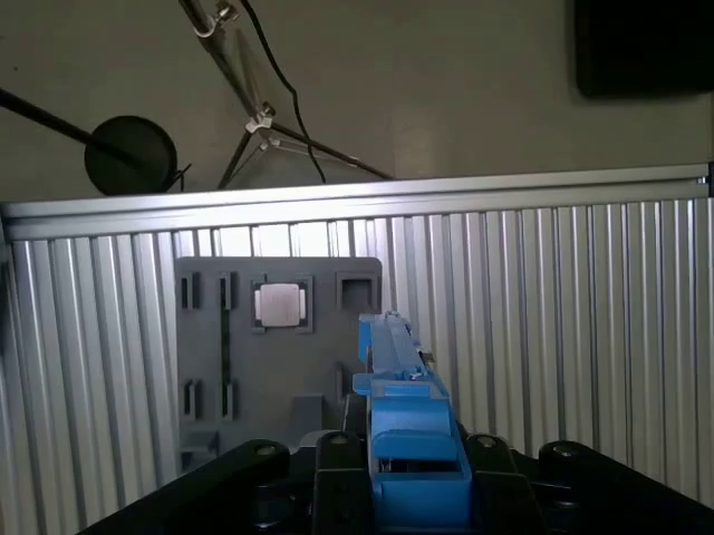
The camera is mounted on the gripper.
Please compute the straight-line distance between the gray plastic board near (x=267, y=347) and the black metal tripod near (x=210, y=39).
364 millimetres
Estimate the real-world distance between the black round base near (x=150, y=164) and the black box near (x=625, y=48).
1378 millimetres
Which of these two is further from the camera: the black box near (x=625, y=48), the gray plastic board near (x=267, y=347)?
the black box
